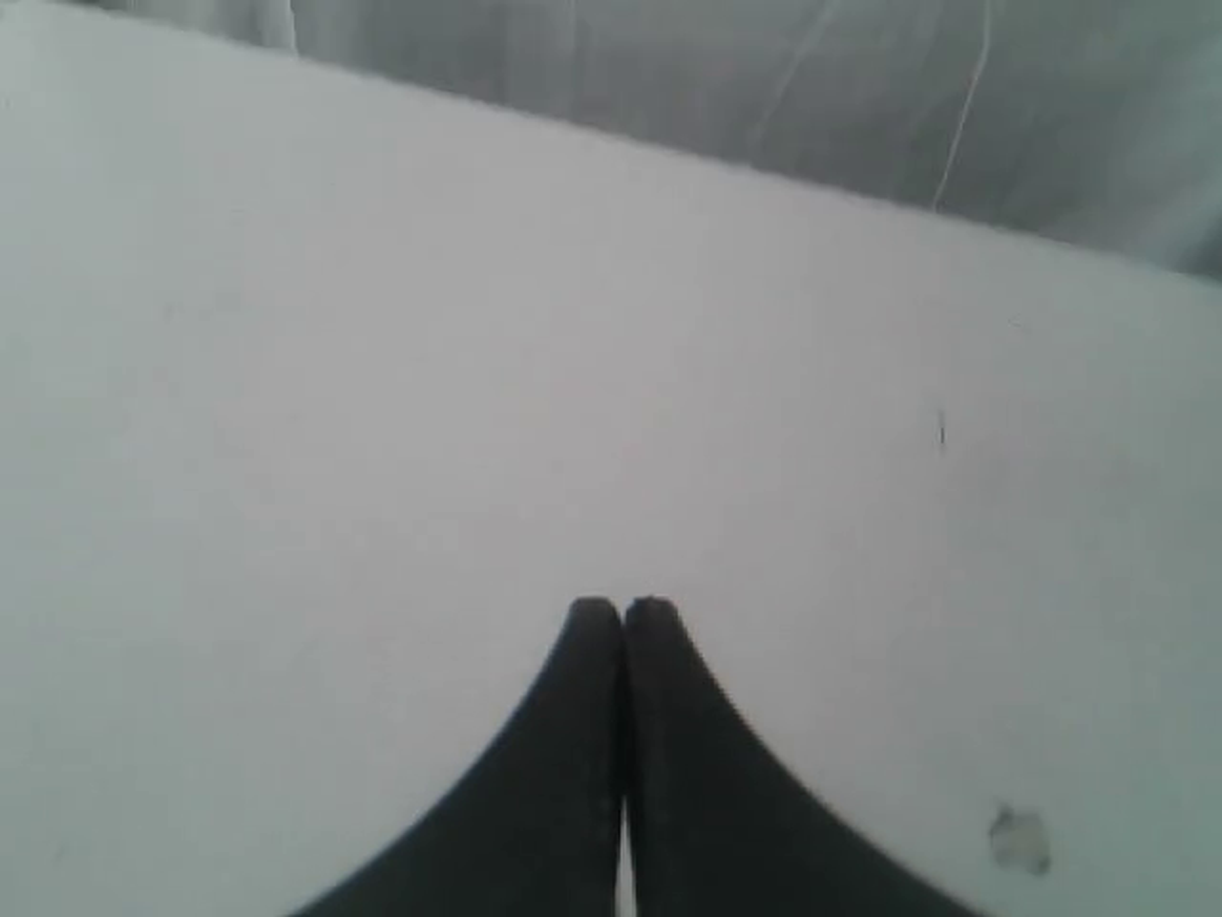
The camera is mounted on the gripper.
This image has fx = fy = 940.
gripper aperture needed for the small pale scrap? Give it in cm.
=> 1.9 centimeters.
